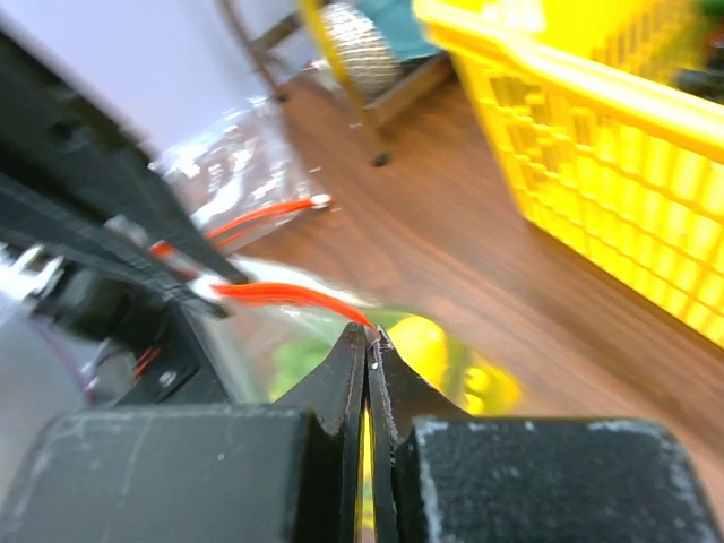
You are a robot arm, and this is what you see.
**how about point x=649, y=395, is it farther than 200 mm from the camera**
Yes

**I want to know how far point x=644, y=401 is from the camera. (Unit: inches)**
13.0

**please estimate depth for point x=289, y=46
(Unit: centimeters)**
70.5

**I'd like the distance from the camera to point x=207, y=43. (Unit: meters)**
0.666

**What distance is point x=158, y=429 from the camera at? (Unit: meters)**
0.033

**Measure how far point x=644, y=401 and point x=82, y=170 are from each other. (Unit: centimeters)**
37.5

